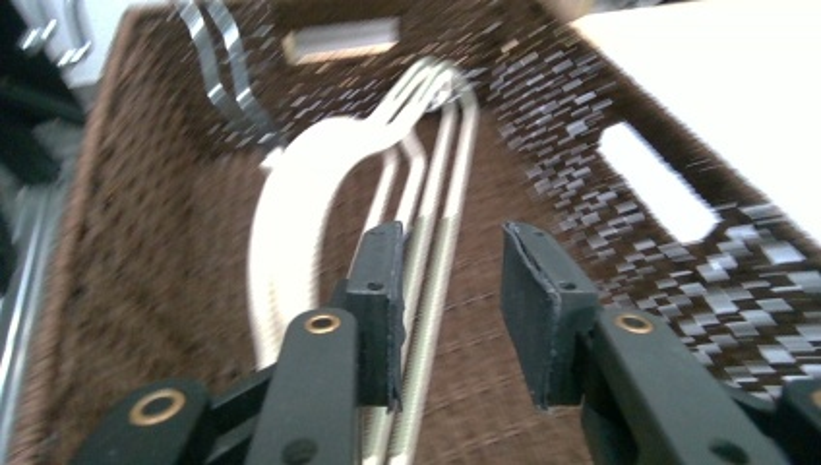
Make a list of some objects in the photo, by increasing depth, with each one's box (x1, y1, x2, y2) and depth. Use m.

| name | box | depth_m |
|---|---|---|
| brown woven basket | [12, 0, 821, 465] | 0.205 |
| white plastic hanger | [362, 66, 478, 465] | 0.221 |

